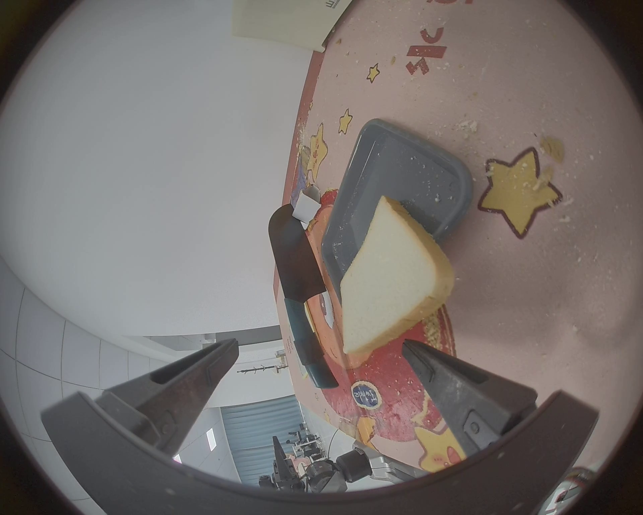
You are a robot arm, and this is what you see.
From where this photo was taken, how far away is the spot at x=164, y=257? (Unit: m) Return JSON.
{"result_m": 0.54}

nearer the camera? the spot at x=324, y=377 or the spot at x=396, y=393
Return JSON.
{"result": "spot at x=396, y=393"}

How far from the camera would you say the spot at x=354, y=327 is? (Unit: m) Return JSON.
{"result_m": 0.11}

